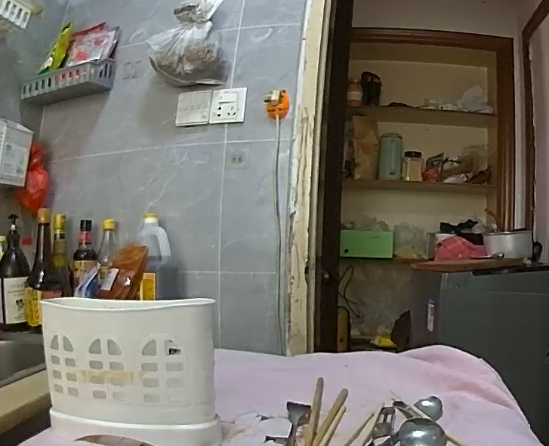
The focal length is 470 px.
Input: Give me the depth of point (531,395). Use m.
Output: about 1.20 meters
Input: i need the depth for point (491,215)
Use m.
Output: about 2.14 meters
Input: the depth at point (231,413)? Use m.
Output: about 0.46 meters
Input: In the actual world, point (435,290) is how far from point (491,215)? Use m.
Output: about 1.03 meters
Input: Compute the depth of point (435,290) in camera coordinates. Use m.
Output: about 1.34 meters
